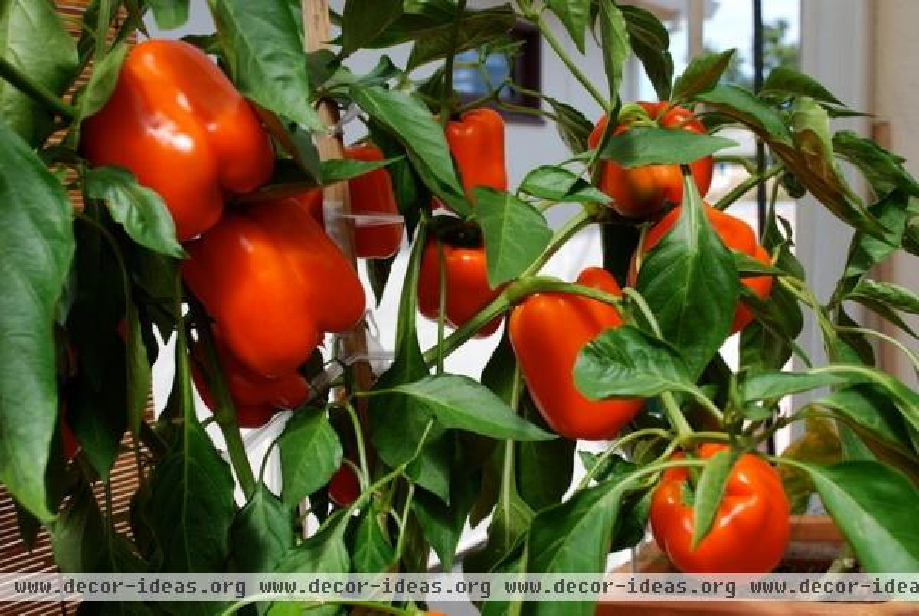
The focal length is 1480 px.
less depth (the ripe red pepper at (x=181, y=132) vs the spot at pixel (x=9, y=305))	spot at pixel (x=9, y=305)
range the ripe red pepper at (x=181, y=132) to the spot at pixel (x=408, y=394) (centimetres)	15.2
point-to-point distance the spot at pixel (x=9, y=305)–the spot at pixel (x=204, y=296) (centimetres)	15.4
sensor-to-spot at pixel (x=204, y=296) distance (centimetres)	66.0
